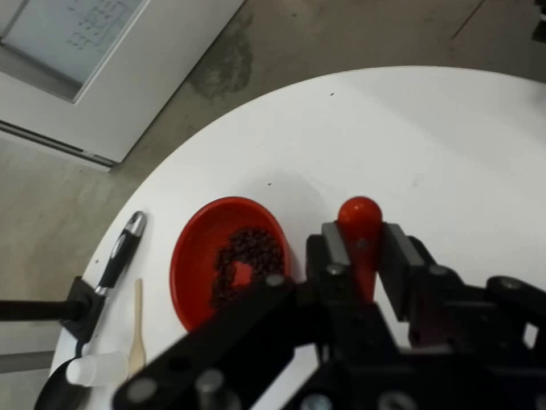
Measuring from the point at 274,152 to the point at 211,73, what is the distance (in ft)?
4.247

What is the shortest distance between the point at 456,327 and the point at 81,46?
1745 millimetres

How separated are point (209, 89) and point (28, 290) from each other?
1376 mm

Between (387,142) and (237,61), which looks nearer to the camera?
(387,142)

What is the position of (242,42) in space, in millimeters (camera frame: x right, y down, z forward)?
(-118, -629, 1626)

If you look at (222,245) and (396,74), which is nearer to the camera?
(396,74)

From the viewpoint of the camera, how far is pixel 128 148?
6.242ft

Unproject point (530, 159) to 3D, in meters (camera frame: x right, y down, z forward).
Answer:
(0.224, -0.040, 0.358)

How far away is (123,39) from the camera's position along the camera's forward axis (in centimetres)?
153.2

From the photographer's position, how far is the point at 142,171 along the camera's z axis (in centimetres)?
182.9

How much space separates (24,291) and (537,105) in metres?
2.375

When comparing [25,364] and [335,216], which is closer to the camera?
[335,216]

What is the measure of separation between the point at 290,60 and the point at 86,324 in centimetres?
117.3

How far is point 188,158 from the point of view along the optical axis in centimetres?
59.9

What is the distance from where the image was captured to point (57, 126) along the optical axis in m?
1.671

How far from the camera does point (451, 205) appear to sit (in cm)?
38.8

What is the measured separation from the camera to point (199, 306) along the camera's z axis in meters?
0.472

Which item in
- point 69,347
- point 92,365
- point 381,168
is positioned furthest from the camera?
point 69,347

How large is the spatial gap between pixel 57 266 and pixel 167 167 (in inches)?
66.66

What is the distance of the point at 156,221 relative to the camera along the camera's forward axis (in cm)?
60.2

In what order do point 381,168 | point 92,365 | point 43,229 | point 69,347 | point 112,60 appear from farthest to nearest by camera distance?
point 43,229 > point 112,60 > point 69,347 > point 92,365 > point 381,168

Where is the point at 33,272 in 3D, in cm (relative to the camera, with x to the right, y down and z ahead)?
(-120.5, 33.9, 213.0)

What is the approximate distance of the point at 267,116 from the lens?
0.535m
